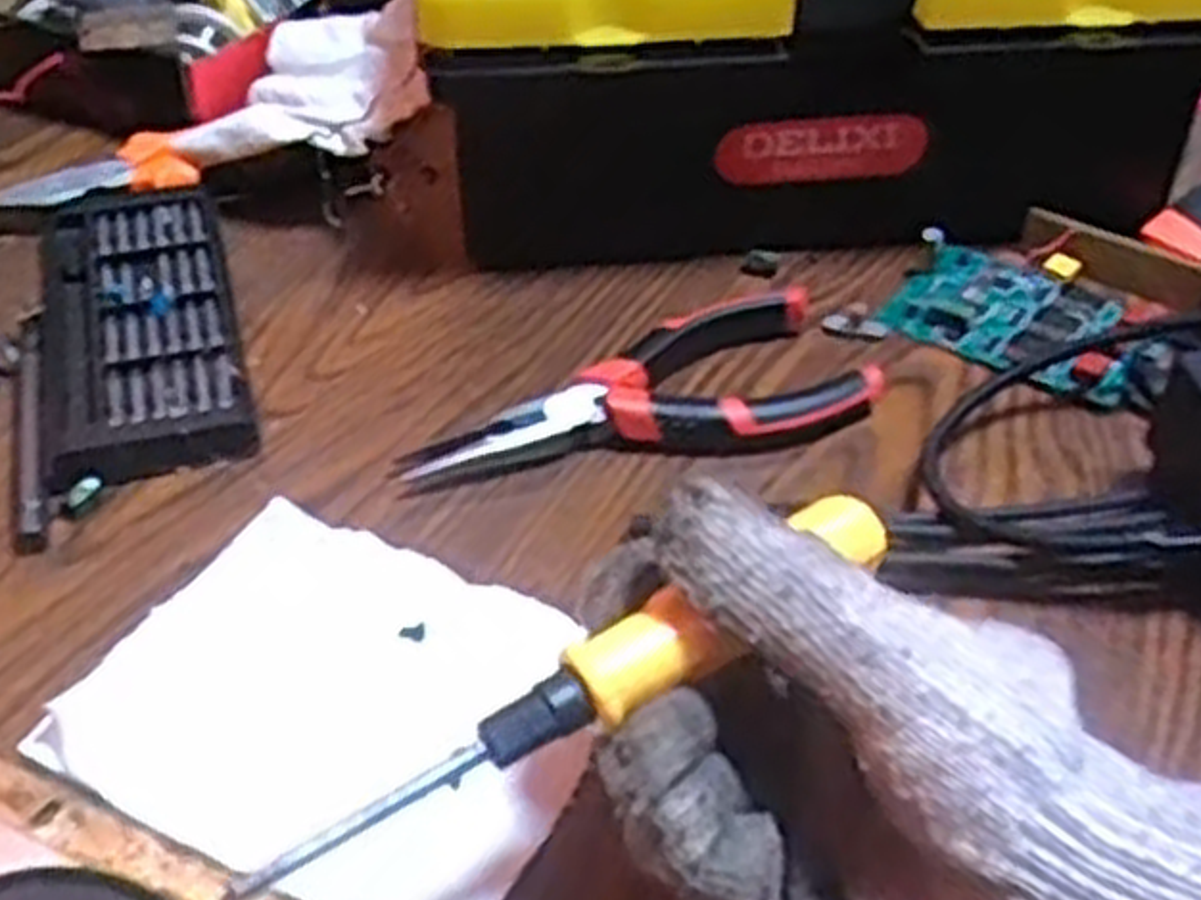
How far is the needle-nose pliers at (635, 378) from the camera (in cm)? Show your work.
Opposite edges: (396, 478), (875, 365)
Actual span parallel to the image plane ~ 16.0 cm
Span in pixels = sqrt((875 - 396)**2 + (478 - 365)**2) = 492 px
Focal length ~ 1420 px
Depth = focal length * actual span / span in pixels = 1420 * 16.0 / 492 = 46.2 cm
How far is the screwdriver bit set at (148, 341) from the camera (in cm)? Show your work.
Opposite edges: (148, 195), (148, 478)
Actual span parallel to the image plane ~ 10.0 cm
Span in pixels = 478 - 195 = 283 px
Depth = focal length * actual span / span in pixels = 1420 * 10.0 / 283 = 50.2 cm
